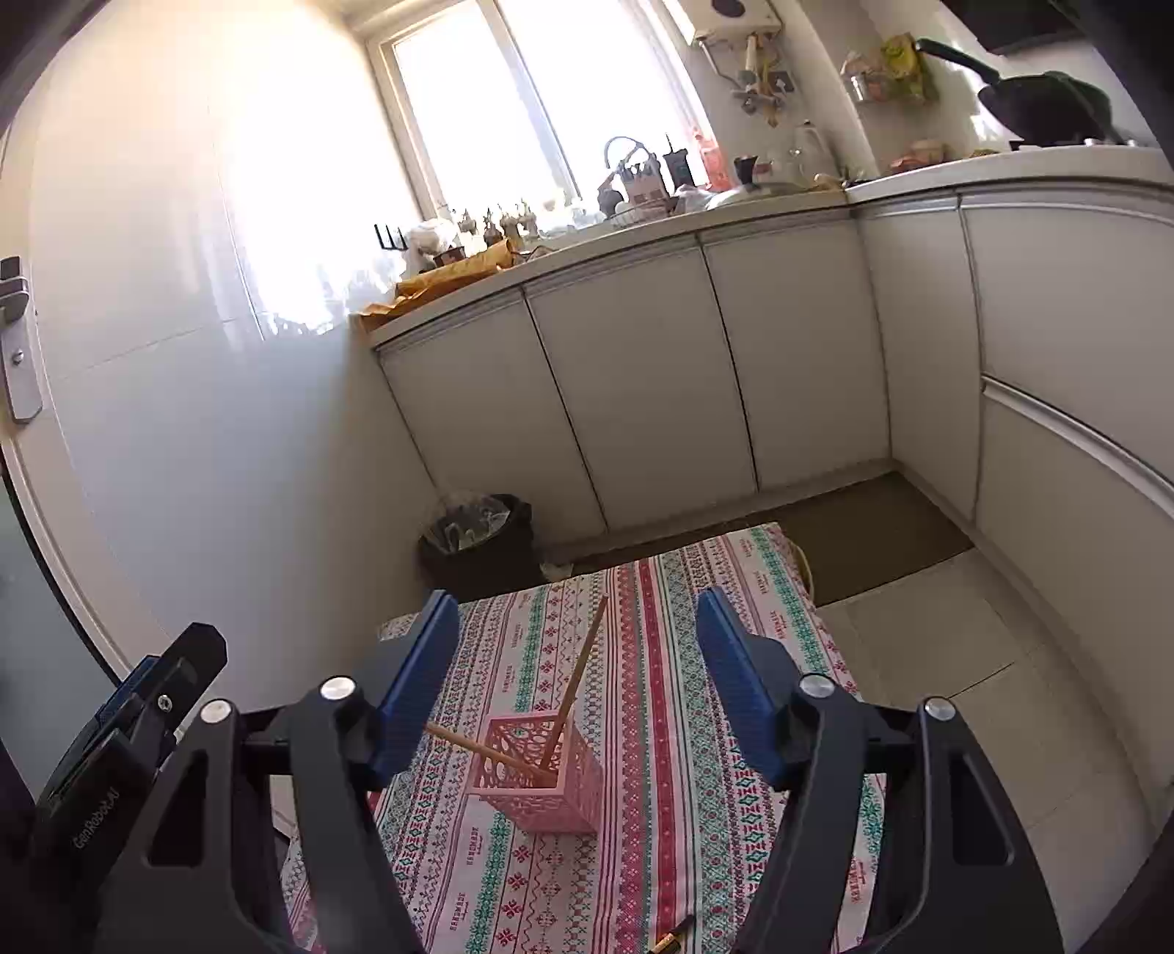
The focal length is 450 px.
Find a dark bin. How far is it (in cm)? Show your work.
Pixel: (503, 564)
Endpoints: (420, 561), (533, 536)
Size in the image = √((533 − 420)² + (561 − 536)²) = 116 px
Actual size ≈ 26.5 cm
Distance from the camera = focal length × actual size / size in the image = 450 × 26.5 / 116 = 102.8 cm
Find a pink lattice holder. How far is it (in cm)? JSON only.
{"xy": [569, 806], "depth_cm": 26.5}
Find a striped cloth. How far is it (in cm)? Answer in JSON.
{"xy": [690, 823], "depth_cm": 27.9}
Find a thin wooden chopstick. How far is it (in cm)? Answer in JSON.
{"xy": [560, 720], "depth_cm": 31.0}
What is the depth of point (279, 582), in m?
0.579
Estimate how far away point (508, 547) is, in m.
0.940
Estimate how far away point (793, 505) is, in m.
1.111
